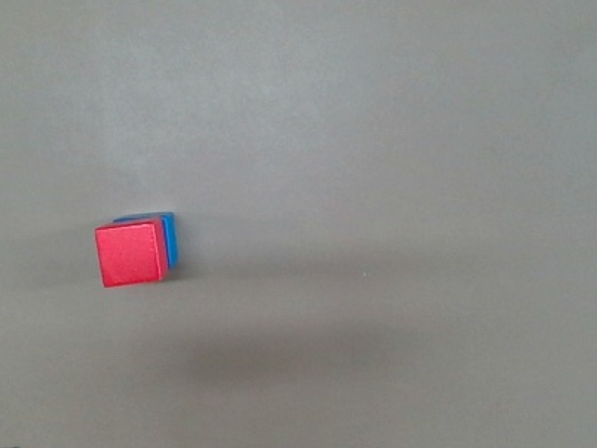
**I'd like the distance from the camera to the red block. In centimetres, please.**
approx. 46.2 centimetres

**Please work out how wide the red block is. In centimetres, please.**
approx. 5.4 centimetres

